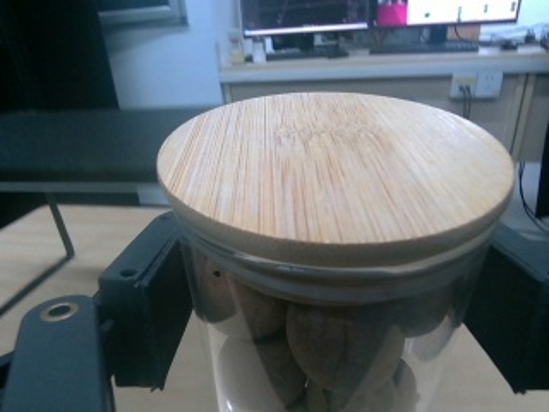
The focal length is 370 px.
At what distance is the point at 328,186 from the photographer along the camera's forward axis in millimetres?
61

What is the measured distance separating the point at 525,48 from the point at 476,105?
266 millimetres

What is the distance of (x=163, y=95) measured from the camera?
1.717 metres

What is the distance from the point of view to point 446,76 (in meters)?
1.398

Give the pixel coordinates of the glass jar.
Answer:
[328,342]

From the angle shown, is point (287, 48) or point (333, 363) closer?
point (333, 363)

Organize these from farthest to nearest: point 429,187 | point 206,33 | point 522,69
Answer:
point 206,33 → point 522,69 → point 429,187

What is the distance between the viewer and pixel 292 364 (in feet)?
0.222

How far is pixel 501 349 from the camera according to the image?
76 mm

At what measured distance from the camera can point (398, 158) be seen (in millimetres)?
69

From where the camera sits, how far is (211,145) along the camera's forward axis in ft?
0.249

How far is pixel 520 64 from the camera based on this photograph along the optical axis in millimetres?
1311

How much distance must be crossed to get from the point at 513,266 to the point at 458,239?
0.028 meters

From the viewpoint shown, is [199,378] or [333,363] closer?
[333,363]

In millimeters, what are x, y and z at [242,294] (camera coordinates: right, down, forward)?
(-5, 15, 62)

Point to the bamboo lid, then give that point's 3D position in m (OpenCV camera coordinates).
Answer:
[337,172], at (0.011, -0.006, 0.065)

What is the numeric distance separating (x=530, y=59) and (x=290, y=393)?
1.632 m

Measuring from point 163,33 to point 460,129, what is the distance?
5.798 ft

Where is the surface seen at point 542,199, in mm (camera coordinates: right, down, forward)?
(975, -22, 1310)
